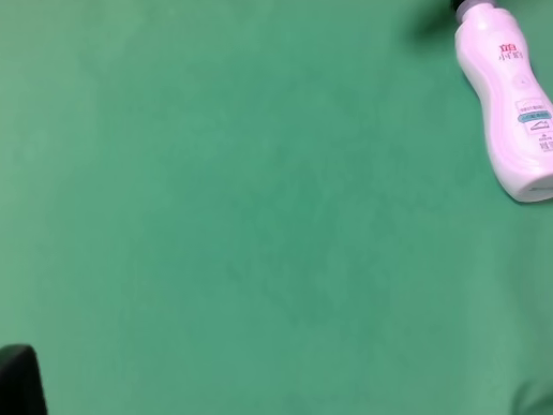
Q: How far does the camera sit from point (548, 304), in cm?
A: 34.8 centimeters.
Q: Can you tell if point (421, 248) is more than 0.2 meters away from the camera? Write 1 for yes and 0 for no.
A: 1
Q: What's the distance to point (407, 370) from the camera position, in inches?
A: 12.8 inches.
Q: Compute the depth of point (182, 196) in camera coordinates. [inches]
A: 15.0 inches.
